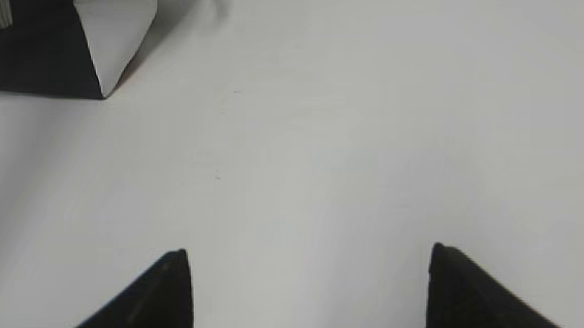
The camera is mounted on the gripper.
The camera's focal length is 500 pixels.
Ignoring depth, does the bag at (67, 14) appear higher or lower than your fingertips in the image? The bag at (67, 14) is higher in the image.
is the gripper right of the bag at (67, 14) yep
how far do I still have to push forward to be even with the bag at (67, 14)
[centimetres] The bag at (67, 14) is 34.5 centimetres ahead.
